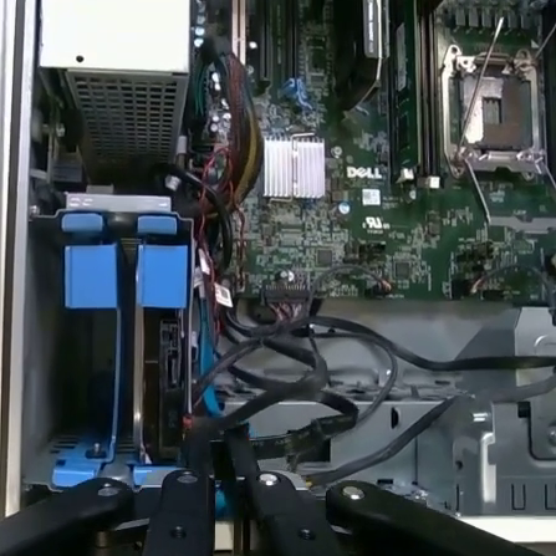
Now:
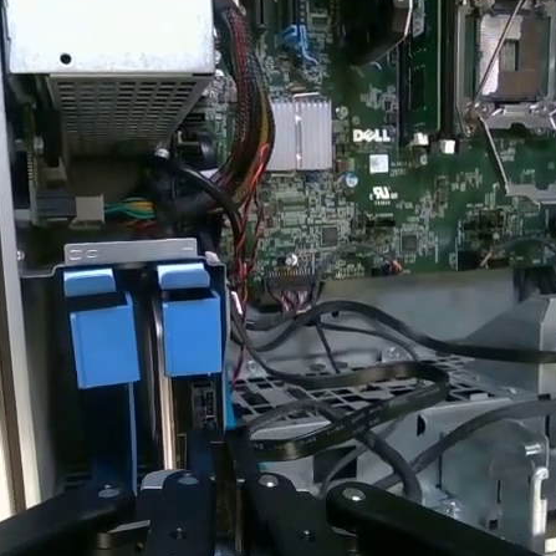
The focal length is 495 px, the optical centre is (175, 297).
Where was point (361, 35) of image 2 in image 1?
[345, 83]
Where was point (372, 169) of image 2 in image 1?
[365, 202]
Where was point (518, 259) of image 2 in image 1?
[514, 293]
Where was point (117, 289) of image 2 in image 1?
[104, 230]
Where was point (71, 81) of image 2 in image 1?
[84, 77]
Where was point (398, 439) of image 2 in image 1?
[372, 430]
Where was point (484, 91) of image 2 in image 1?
[470, 139]
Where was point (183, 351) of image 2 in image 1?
[154, 286]
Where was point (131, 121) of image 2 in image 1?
[138, 128]
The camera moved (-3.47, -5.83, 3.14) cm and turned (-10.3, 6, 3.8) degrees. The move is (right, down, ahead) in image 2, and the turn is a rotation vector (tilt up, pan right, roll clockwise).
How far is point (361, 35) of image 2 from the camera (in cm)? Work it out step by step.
In image 1: (345, 83)
Lens distortion: small
Without the rotation = (345, 83) rotated by (10.3, -6, -3.8) degrees = (285, -34)
Parallax in x = 285 − 361 = -76 px
Pixels from centre = 285 − 175 = 110 px
Depth = (focal length × move right − pixels from centre × move ahead) ÷ parallax = (495 × (-3.47) − 110 × 3.14) ÷ (-76) = (-1717.65 − 345.4) ÷ (-76) = -2063.05 ÷ (-76) = 27.1 cm
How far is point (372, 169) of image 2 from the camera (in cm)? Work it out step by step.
In image 1: (365, 202)
Lens distortion: small
Without the rotation = (365, 202) rotated by (10.3, -6, -3.8) degrees = (306, 99)
Parallax in y = 99 − 169 = -70 px
Pixels from centre = 99 − 297 = -198 px
Depth = (focal length × move down − pixels from centre × move ahead) ÷ parallax = (495 × (-5.83) − (-198) × 3.14) ÷ (-70) = (-2885.85 − (-621.72)) ÷ (-70) = -2264.13 ÷ (-70) = 32.3 cm
